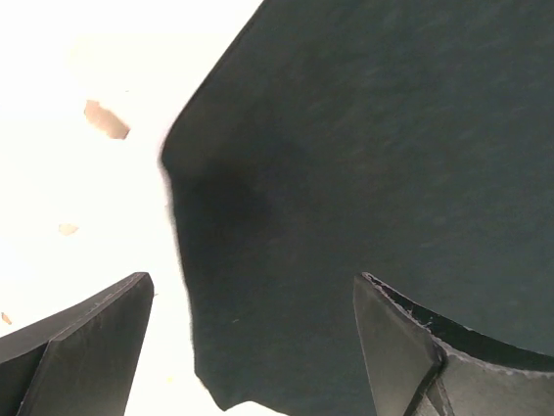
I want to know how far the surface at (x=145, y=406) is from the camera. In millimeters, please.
It's about 223 millimeters away.

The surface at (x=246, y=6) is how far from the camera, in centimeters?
Roughly 16.6 centimeters.

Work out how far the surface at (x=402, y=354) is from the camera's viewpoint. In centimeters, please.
Close to 9.4 centimeters.

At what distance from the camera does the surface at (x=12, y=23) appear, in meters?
0.149 meters from the camera.

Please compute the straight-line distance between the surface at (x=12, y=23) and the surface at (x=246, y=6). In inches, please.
About 3.7 inches, straight-line.

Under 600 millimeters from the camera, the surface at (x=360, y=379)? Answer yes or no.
yes

